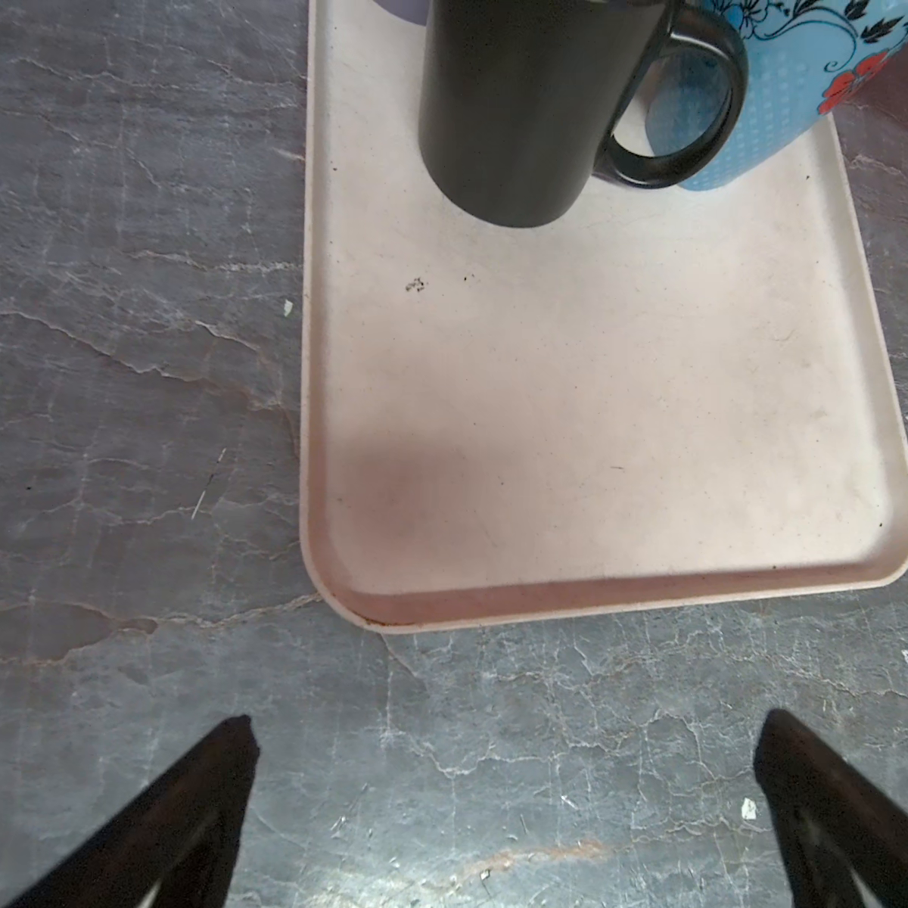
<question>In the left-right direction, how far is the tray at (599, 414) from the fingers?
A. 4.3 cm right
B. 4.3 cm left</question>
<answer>A</answer>
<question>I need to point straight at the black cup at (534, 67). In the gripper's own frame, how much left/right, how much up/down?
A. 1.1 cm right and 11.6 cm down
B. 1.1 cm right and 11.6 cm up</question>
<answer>B</answer>
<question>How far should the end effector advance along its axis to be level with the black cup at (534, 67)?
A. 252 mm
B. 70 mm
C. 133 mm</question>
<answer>C</answer>
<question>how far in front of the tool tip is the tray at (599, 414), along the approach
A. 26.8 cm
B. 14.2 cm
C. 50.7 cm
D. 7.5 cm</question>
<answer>B</answer>
